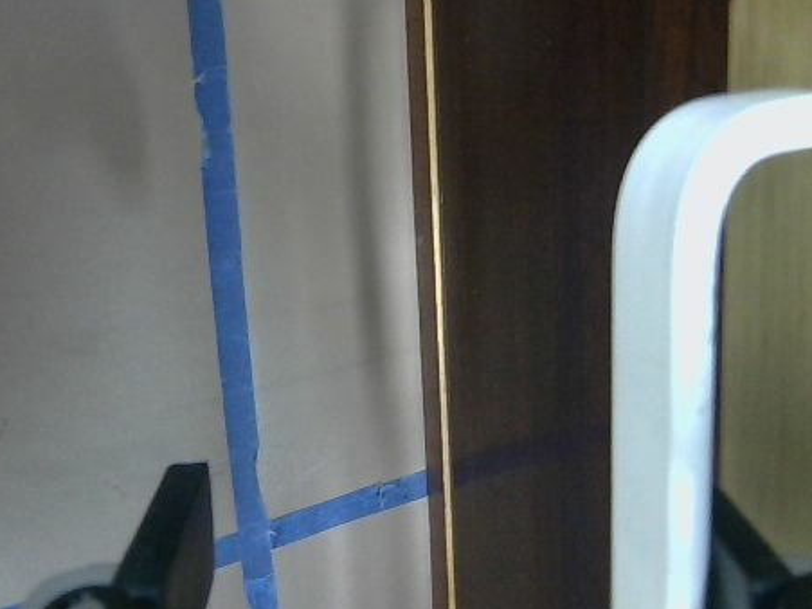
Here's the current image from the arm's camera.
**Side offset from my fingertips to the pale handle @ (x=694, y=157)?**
With respect to the gripper tips, the lateral displacement of the pale handle @ (x=694, y=157) is 3.7 cm to the right.

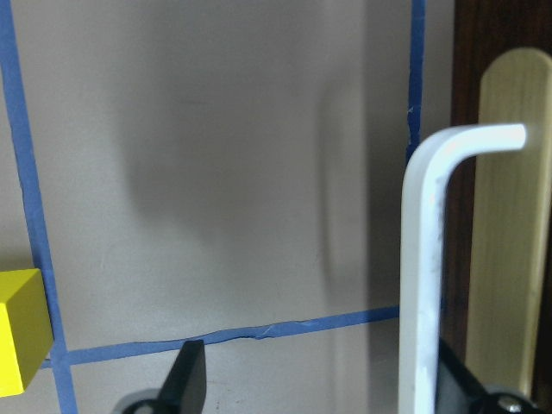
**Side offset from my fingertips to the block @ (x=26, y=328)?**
With respect to the gripper tips, the lateral displacement of the block @ (x=26, y=328) is 14.7 cm to the left.

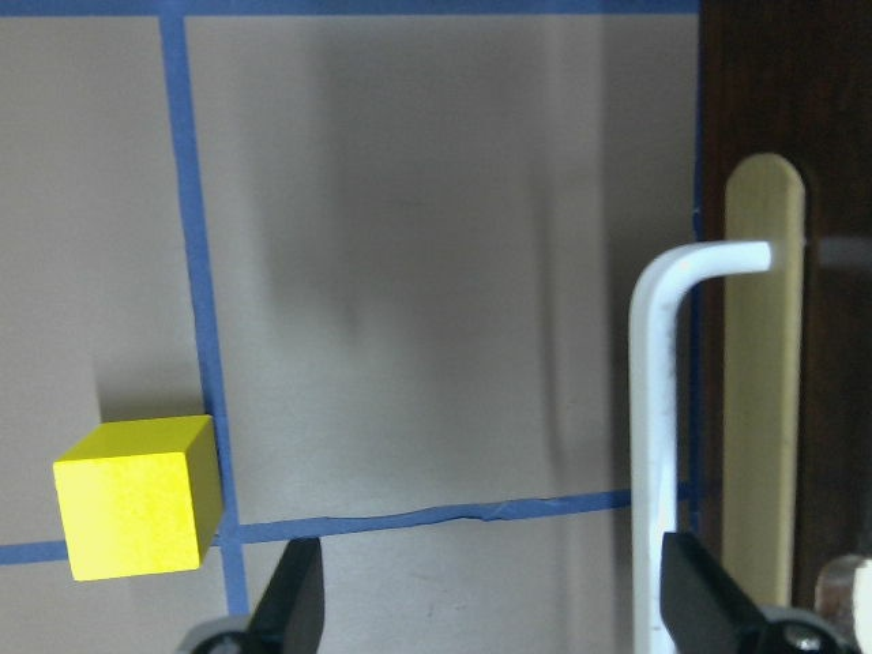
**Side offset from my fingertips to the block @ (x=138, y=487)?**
With respect to the gripper tips, the lateral displacement of the block @ (x=138, y=487) is 13.2 cm to the left.

